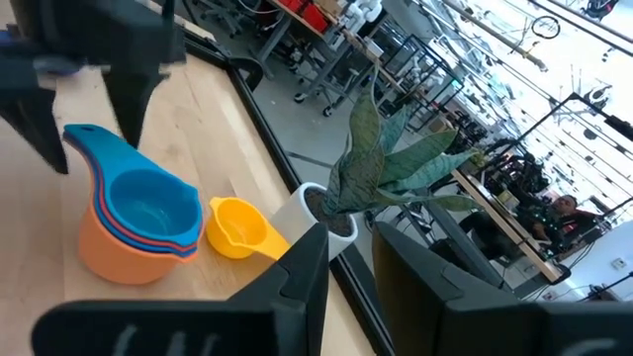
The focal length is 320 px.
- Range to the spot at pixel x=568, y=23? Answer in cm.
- About 358.7 centimetres.
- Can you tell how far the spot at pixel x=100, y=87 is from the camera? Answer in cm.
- I'd estimate 37.2 centimetres.
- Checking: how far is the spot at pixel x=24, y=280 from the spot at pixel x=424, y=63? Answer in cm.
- Roughly 514.6 centimetres.
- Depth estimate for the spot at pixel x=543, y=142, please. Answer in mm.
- It's about 3392 millimetres away.
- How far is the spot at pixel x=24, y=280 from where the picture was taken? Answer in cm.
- Maybe 20.1 centimetres.
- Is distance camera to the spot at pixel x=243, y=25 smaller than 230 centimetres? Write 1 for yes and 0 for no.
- 0
